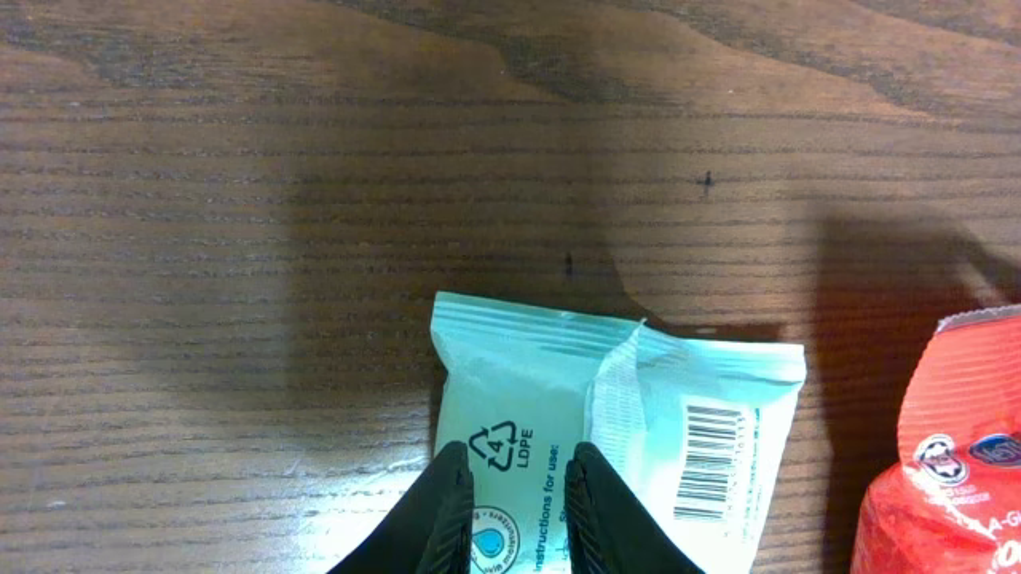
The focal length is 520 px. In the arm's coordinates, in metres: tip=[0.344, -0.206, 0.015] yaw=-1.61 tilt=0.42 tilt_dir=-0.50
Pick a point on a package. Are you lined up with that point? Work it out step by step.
Package: at (565, 377)
Spot straight below the gripper: (506, 463)
Error right in the image: about 0.013 m
Error up in the image: about 0.016 m
Image right, in the arm's axes = (cos(yaw), sin(yaw)) = (cos(-1.61), sin(-1.61)) = (-0.039, -0.999)
Image up, in the arm's axes = (-sin(yaw), cos(yaw)) = (0.999, -0.039)
Move = error right * image right + error up * image up = 0.013 * (-0.039, -0.999) + 0.016 * (0.999, -0.039) = (0.015, -0.014) m
New position = tip + move = (0.344, -0.206) + (0.015, -0.014) = (0.359, -0.220) m
Distance to move = sqrt(0.015^2 + (-0.014)^2) = 0.021 m
Lined up (within 0.02 m)? 0.021 >= 0.02, so no
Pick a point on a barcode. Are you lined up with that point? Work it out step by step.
Barcode: at (713, 424)
Spot straight below the gripper: (506, 463)
Error right in the image: about 0.046 m
Error up in the image: about 0.004 m
Image right, in the arm's axes = (cos(yaw), sin(yaw)) = (cos(-1.61), sin(-1.61)) = (-0.039, -0.999)
Image up, in the arm's axes = (-sin(yaw), cos(yaw)) = (0.999, -0.039)
Move = error right * image right + error up * image up = 0.046 * (-0.039, -0.999) + 0.004 * (0.999, -0.039) = (0.002, -0.046) m
New position = tip + move = (0.344, -0.206) + (0.002, -0.046) = (0.346, -0.252) m
Distance to move = sqrt(0.002^2 + (-0.046)^2) = 0.046 m
Lined up (within 0.02 m)? 0.046 >= 0.02, so no
